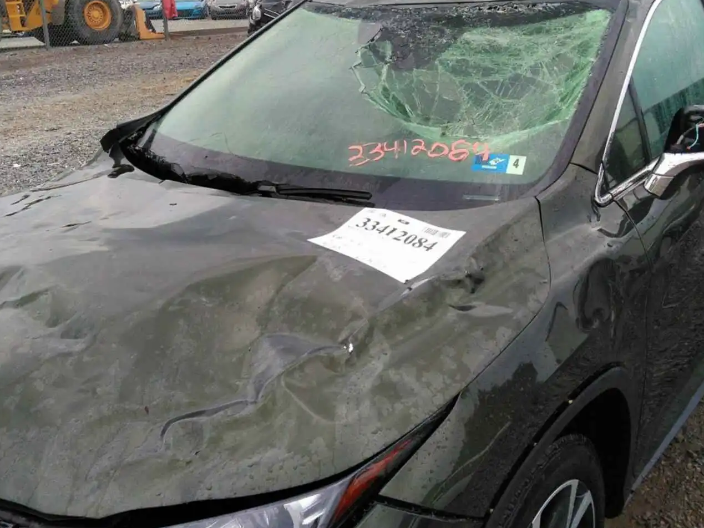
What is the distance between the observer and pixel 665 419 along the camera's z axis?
233cm

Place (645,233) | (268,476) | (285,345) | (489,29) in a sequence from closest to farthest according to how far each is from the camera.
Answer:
(268,476), (285,345), (645,233), (489,29)

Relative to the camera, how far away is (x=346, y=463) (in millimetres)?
1329

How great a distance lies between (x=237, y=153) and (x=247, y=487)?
1382 mm

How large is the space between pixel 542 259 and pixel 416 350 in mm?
445

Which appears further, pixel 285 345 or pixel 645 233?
pixel 645 233

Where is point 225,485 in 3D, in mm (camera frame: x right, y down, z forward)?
(-216, 376, 1295)

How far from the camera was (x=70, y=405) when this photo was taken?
4.68ft

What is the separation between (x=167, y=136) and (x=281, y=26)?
0.74m

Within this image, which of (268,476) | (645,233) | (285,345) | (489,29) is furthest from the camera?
(489,29)

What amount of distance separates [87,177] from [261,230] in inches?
37.4

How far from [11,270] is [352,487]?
108cm

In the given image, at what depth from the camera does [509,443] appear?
1525mm

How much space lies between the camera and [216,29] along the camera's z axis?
2066 centimetres

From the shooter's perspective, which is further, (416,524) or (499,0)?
(499,0)

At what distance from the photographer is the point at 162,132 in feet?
9.10

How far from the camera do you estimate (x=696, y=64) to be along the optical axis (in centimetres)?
267

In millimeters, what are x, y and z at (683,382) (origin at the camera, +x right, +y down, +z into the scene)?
(1031, 367, 2444)

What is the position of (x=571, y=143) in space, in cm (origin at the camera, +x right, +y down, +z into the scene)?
(59, -32, 206)

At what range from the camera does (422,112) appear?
93.3 inches

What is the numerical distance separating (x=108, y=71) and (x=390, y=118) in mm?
11152

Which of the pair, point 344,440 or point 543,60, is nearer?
point 344,440

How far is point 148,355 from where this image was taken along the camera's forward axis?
1536 millimetres
